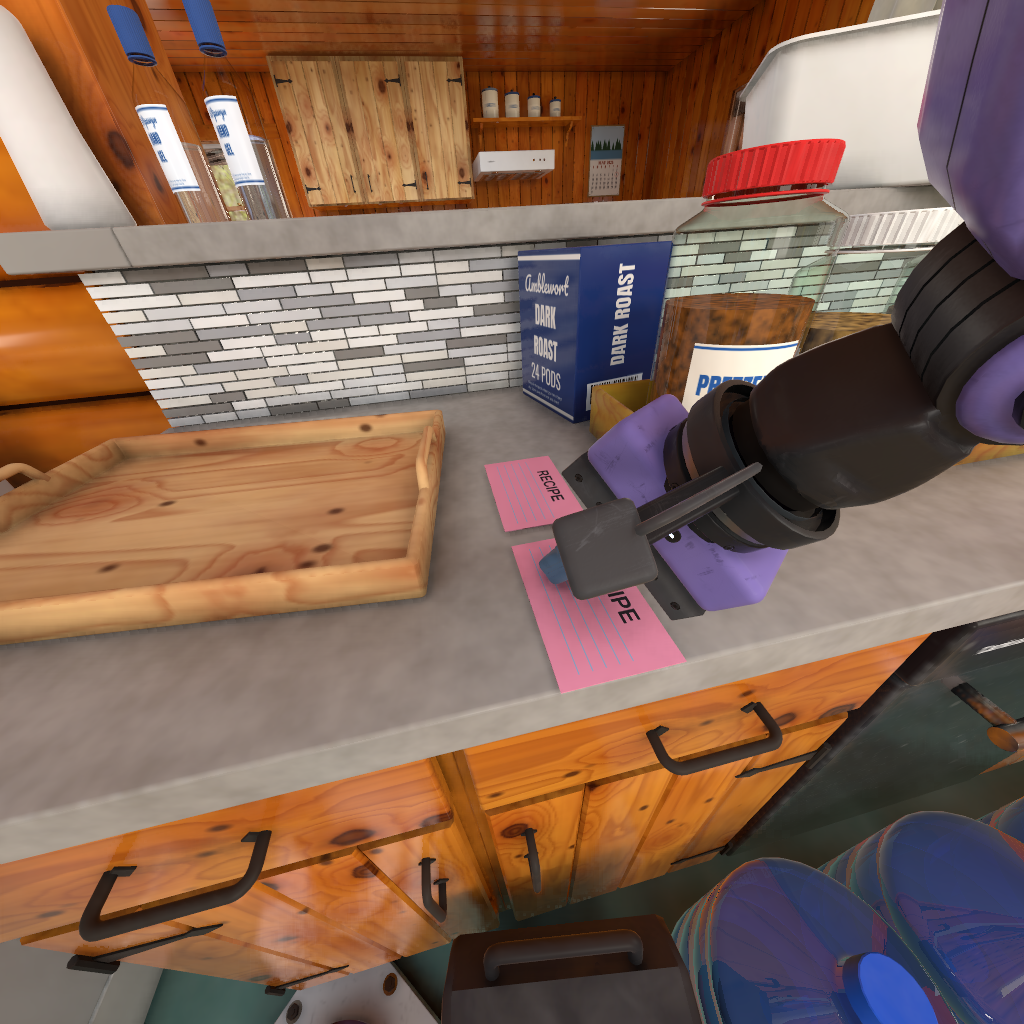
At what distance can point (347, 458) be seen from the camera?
44.1 cm

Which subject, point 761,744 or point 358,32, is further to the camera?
point 358,32

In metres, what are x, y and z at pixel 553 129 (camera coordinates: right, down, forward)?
(0.357, -3.291, 3.167)

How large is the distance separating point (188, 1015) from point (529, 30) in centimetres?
446.1

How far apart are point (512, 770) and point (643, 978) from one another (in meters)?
0.336

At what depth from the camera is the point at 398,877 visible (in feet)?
1.286

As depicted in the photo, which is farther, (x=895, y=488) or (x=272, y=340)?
(x=272, y=340)

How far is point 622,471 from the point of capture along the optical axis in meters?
0.165

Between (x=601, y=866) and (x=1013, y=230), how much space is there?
2.541 ft

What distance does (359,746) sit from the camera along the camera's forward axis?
0.632ft

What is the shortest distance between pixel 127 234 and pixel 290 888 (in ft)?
2.428

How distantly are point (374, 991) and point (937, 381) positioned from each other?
3.648ft

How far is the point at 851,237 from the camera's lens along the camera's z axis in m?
0.320

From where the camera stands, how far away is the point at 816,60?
20.60 inches

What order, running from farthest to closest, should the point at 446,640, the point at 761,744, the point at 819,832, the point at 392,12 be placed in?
the point at 392,12 > the point at 819,832 > the point at 761,744 > the point at 446,640

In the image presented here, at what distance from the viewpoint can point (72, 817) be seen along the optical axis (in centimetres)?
17.6

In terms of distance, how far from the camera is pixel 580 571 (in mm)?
100

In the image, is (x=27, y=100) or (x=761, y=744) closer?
(x=761, y=744)

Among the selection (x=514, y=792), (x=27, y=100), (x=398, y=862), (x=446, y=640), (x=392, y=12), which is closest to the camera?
(x=446, y=640)

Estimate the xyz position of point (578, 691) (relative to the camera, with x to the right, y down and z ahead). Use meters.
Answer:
(0.037, 0.101, 0.207)

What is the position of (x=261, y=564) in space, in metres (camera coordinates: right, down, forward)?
(-0.199, 0.042, 0.292)

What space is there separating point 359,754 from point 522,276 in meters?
0.573

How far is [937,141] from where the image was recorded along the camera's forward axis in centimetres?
7.2
